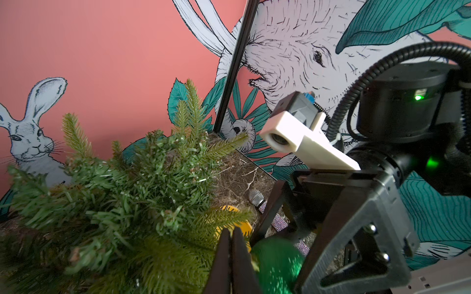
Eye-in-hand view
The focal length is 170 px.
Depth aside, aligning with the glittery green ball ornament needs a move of 0.03 m to the right and 0.03 m down.
